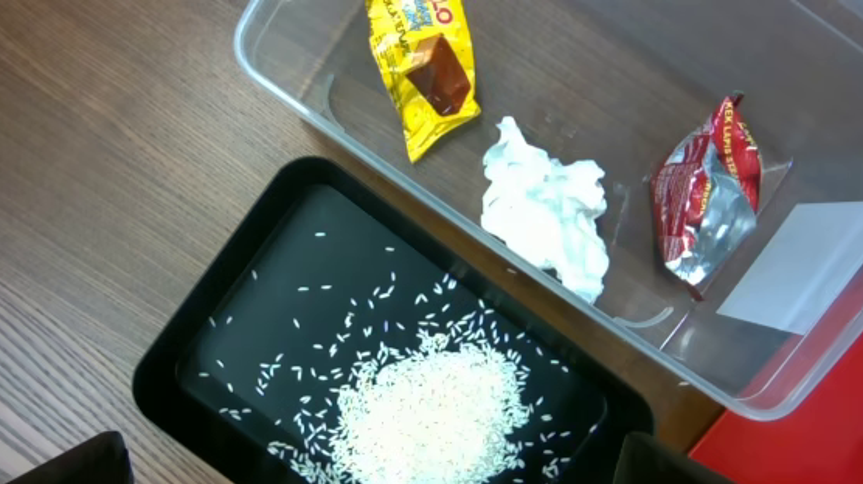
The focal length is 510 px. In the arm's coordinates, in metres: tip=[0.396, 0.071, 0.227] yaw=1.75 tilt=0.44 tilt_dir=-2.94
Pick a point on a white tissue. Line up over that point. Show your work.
White tissue: pixel (544, 196)
Where the gripper would land: (379, 325)
Error right in the picture ~ 0.096 m
Error up in the picture ~ 0.081 m
Picture right, in the arm's axes = (cos(yaw), sin(yaw)) = (cos(1.75), sin(1.75)) = (-0.178, 0.984)
Picture up, in the arm's axes = (-sin(yaw), cos(yaw)) = (-0.984, -0.178)
Move = error right * picture right + error up * picture up = 0.096 * (-0.178, 0.984) + 0.081 * (-0.984, -0.178) = (-0.097, 0.080) m
Target = tip + move = (0.396, 0.071) + (-0.097, 0.080) = (0.299, 0.151) m
Length of the move = sqrt((-0.097)**2 + 0.080**2) = 0.126 m
Already lined up (within 0.02 m)? 0.126 >= 0.02, so no
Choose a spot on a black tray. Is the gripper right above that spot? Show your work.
Black tray: pixel (320, 235)
Where the gripper would land: (379, 325)
Error right in the picture ~ -0.039 m
Error up in the picture ~ 0.059 m
Picture right, in the arm's axes = (cos(yaw), sin(yaw)) = (cos(1.75), sin(1.75)) = (-0.178, 0.984)
Picture up, in the arm's axes = (-sin(yaw), cos(yaw)) = (-0.984, -0.178)
Move = error right * picture right + error up * picture up = -0.039 * (-0.178, 0.984) + 0.059 * (-0.984, -0.178) = (-0.051, -0.049) m
Target = tip + move = (0.396, 0.071) + (-0.051, -0.049) = (0.345, 0.022) m
Length of the move = sqrt((-0.051)**2 + (-0.049)**2) = 0.071 m
Lined up (within 0.02 m)? 0.071 >= 0.02, so no
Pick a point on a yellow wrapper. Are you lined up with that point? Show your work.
Yellow wrapper: pixel (416, 25)
Where the gripper would land: (379, 325)
Error right in the picture ~ 0.018 m
Error up in the picture ~ 0.168 m
Picture right, in the arm's axes = (cos(yaw), sin(yaw)) = (cos(1.75), sin(1.75)) = (-0.178, 0.984)
Picture up, in the arm's axes = (-sin(yaw), cos(yaw)) = (-0.984, -0.178)
Move = error right * picture right + error up * picture up = 0.018 * (-0.178, 0.984) + 0.168 * (-0.984, -0.178) = (-0.169, -0.012) m
Target = tip + move = (0.396, 0.071) + (-0.169, -0.012) = (0.227, 0.059) m
Length of the move = sqrt((-0.169)**2 + (-0.012)**2) = 0.169 m
Lined up (within 0.02 m)? 0.169 >= 0.02, so no
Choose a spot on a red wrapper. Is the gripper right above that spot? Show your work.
Red wrapper: pixel (707, 179)
Where the gripper would land: (379, 325)
Error right in the picture ~ 0.181 m
Error up in the picture ~ 0.089 m
Picture right, in the arm's axes = (cos(yaw), sin(yaw)) = (cos(1.75), sin(1.75)) = (-0.178, 0.984)
Picture up, in the arm's axes = (-sin(yaw), cos(yaw)) = (-0.984, -0.178)
Move = error right * picture right + error up * picture up = 0.181 * (-0.178, 0.984) + 0.089 * (-0.984, -0.178) = (-0.120, 0.162) m
Target = tip + move = (0.396, 0.071) + (-0.120, 0.162) = (0.276, 0.233) m
Length of the move = sqrt((-0.120)**2 + 0.162**2) = 0.202 m
Lined up (within 0.02 m)? 0.202 >= 0.02, so no
